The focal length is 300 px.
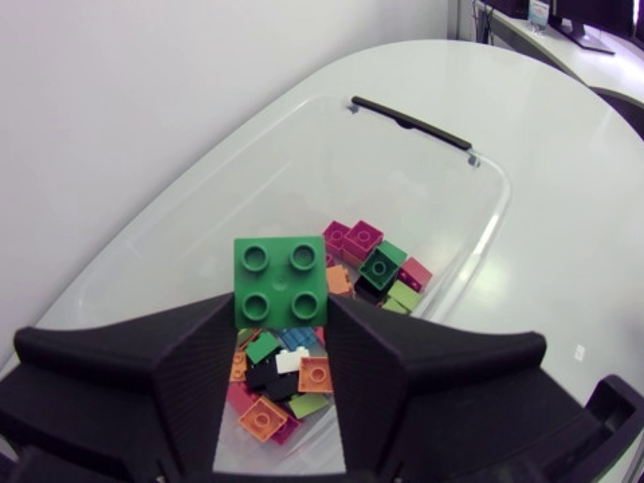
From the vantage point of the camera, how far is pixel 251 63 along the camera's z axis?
19.23 inches

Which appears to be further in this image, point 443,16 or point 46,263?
point 443,16

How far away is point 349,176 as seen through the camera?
30.2 cm

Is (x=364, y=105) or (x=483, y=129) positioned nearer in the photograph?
(x=364, y=105)

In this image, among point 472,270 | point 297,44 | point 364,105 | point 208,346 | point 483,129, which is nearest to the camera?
point 208,346

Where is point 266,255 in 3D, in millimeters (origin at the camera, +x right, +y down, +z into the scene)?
(-18, 5, 99)

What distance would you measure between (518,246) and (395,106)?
326mm

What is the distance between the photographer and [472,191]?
20.7cm

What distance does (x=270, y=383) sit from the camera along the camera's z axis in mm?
261

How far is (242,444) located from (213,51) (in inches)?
22.19

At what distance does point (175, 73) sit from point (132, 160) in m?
0.158

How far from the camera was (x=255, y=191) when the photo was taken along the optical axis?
24.8 centimetres

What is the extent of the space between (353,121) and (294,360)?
221 mm

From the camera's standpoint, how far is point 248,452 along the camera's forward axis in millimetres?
253

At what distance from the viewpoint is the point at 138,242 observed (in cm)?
19.0

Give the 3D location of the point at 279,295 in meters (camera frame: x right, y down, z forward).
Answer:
(-0.014, 0.018, 0.099)

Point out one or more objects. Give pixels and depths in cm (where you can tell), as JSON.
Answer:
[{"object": "clear container", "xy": [494, 213]}, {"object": "green brick", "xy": [281, 279], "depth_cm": 10.0}]

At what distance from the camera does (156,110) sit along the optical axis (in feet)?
1.292
